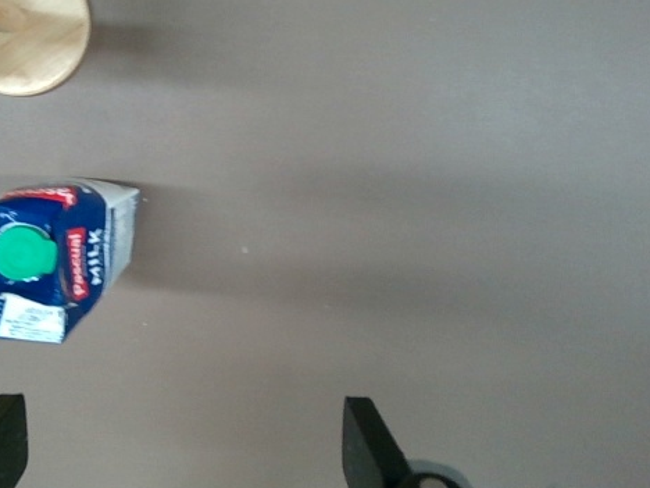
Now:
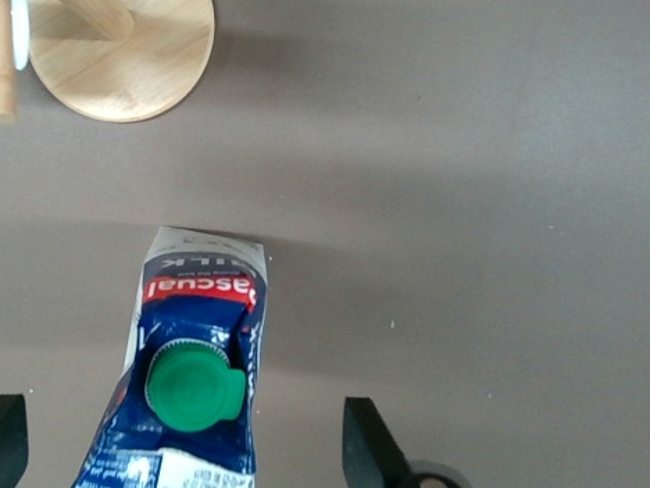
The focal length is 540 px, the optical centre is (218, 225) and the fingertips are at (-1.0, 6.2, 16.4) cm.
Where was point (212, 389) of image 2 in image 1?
[33, 253]
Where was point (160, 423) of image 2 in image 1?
[0, 275]
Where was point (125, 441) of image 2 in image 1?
out of view
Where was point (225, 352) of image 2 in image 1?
[46, 231]
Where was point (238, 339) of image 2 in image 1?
[53, 223]
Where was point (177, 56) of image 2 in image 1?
[61, 42]
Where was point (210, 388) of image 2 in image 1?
[32, 252]
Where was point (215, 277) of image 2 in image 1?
[51, 189]
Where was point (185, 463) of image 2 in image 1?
[19, 304]
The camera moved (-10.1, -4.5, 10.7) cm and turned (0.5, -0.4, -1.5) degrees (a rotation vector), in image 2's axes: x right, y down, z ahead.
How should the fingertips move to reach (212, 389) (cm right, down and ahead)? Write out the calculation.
In image 1: (33, 253)
Lens distortion: small
Corrected for the turn = (33, 253) rotated by (-0.5, 0.4, 1.5) degrees = (36, 253)
Parallax in x = 36 - 212 = -176 px
Pixels from centre = 36 - 218 = -182 px
Depth = (focal length * move right - pixels from centre * move ahead) / parallax = (540 * (-10.1) - (-182) * 10.7) / (-176) = (-5454 - (-1947.4)) / (-176) = -3506.6 / (-176) = 19.9 cm
Right of the camera = (x - centre x) * depth / focal length = (212 - 218) * 19.9 / 540 = -0.2 cm
Down from the camera = (y - centre y) * depth / focal length = (389 - 225) * 19.9 / 540 = 6.0 cm
From the fingertips = (right, down, depth) - fingertips = (-0.2, 6.0, 19.9) - (-1.0, 6.2, 16.4) = (0.8, -0.2, 3.5) cm
Between the fingers? no
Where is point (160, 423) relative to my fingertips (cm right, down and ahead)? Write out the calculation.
In image 1: (0, 275)
Lens distortion: small
Corrected for the turn = (0, 275) rotated by (-0.5, 0.4, 1.5) degrees = (3, 274)
Parallax in x = 3 - 160 = -157 px
Pixels from centre = 3 - 218 = -215 px
Depth = (focal length * move right - pixels from centre * move ahead) / parallax = (540 * (-10.1) - (-215) * 10.7) / (-157) = (-5454 - (-2300.5)) / (-157) = -3153.5 / (-157) = 20.1 cm
Right of the camera = (x - centre x) * depth / focal length = (160 - 218) * 20.1 / 540 = -2.2 cm
Down from the camera = (y - centre y) * depth / focal length = (423 - 225) * 20.1 / 540 = 7.4 cm
From the fingertips = (right, down, depth) - fingertips = (-2.2, 7.4, 20.1) - (-1.0, 6.2, 16.4) = (-1.2, 1.2, 3.7) cm
Between the fingers? no
